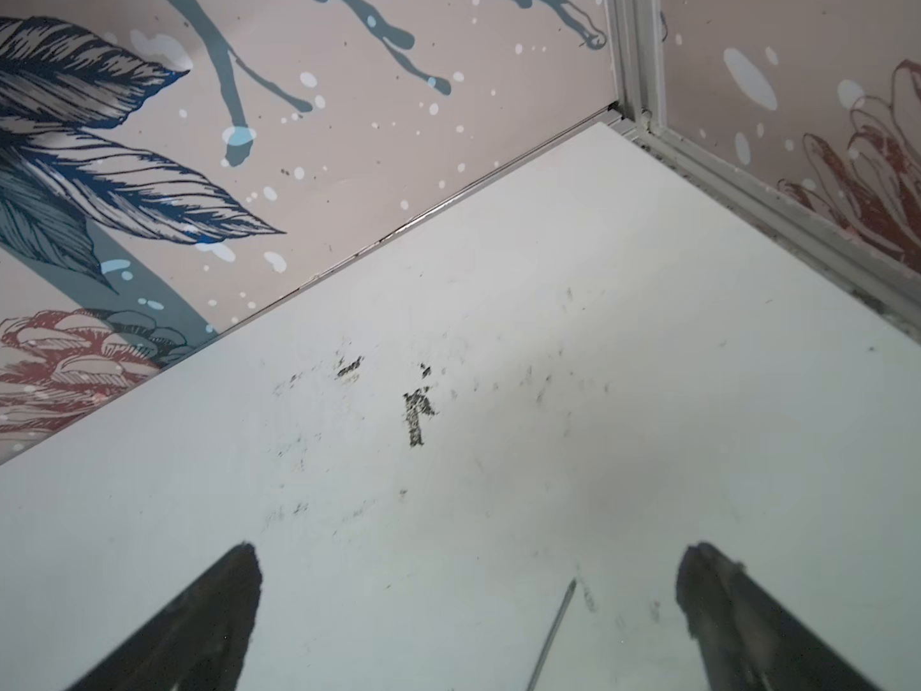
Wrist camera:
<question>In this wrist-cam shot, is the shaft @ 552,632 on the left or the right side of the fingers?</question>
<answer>right</answer>
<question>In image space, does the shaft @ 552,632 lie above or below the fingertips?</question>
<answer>below</answer>
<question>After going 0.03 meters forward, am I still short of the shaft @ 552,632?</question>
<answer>yes</answer>
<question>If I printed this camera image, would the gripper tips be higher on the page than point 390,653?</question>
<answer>yes</answer>
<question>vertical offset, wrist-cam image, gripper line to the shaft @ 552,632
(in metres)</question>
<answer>down by 0.143</answer>
